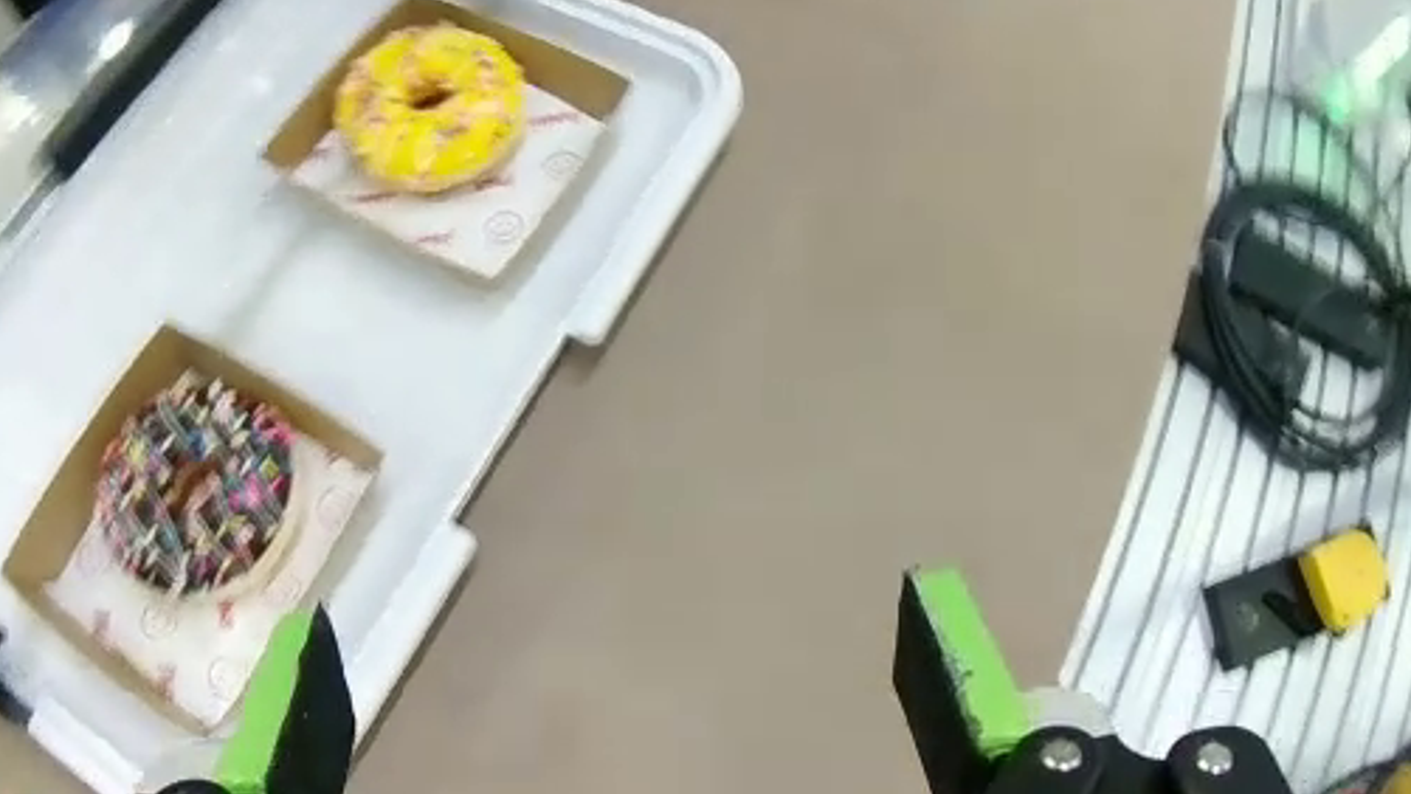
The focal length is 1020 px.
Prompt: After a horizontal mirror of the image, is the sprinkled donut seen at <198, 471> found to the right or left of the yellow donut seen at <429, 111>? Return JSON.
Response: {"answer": "right"}

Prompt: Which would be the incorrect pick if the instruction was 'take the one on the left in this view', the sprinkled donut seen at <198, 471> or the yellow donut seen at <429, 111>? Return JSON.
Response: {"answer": "the yellow donut"}

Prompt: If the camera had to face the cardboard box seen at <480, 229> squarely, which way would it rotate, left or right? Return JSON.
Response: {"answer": "left"}

